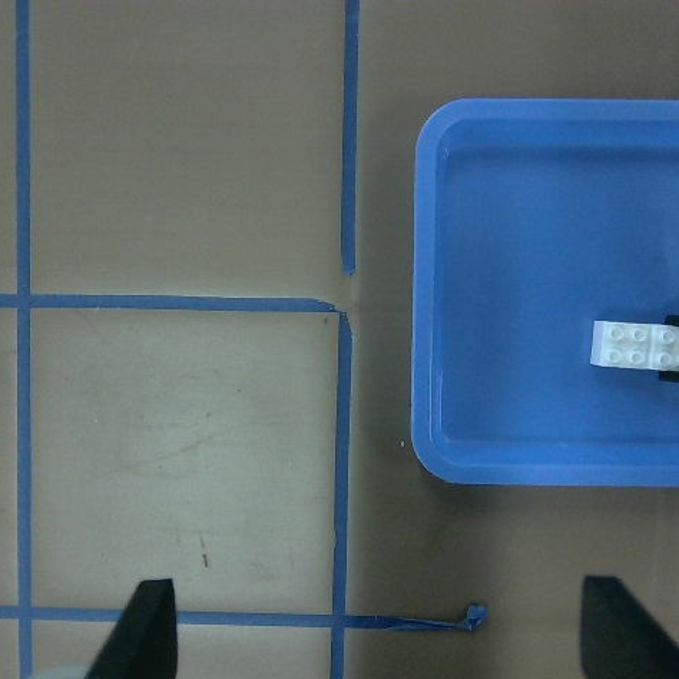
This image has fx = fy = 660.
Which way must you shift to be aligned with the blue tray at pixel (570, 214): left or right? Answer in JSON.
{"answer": "right"}

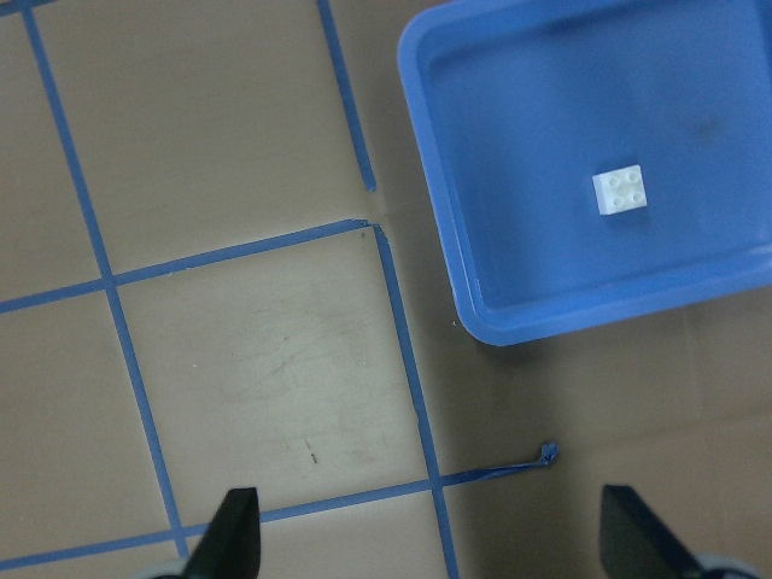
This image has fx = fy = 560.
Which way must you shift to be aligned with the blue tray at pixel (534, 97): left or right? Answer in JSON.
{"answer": "right"}

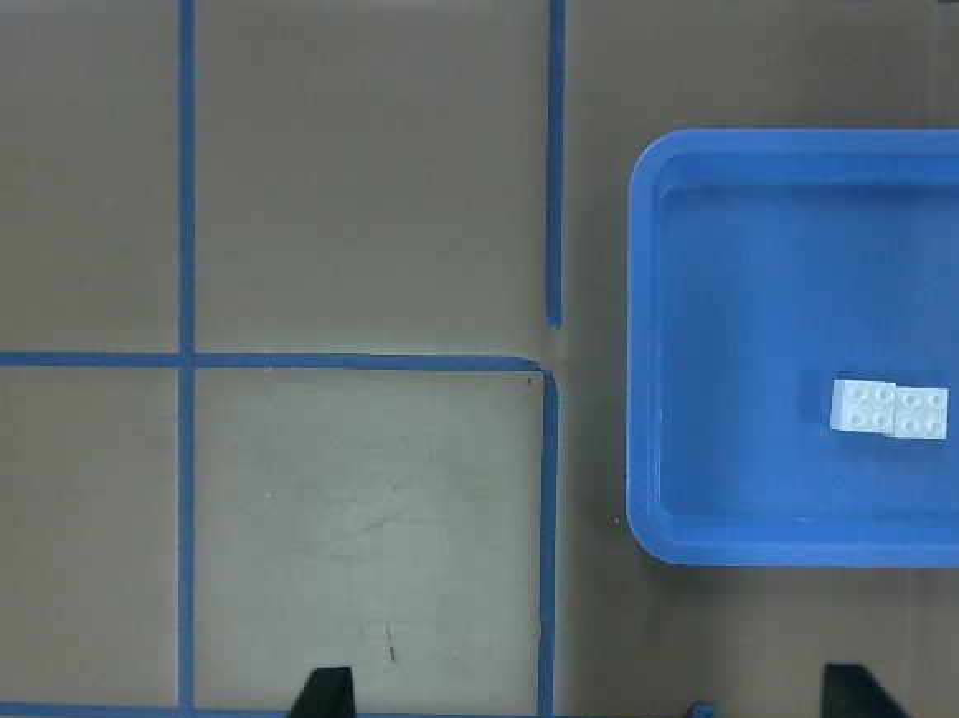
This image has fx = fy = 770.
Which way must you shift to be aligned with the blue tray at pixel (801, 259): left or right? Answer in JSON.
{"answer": "right"}

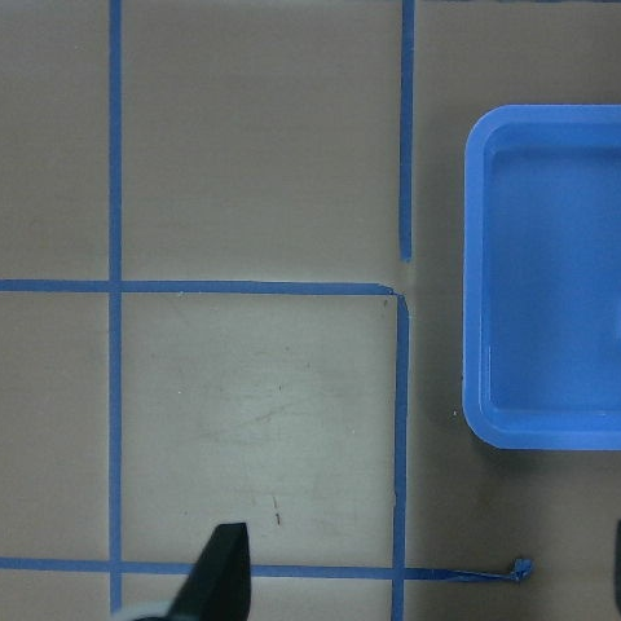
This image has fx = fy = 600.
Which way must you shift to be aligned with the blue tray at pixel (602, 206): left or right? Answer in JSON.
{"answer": "right"}

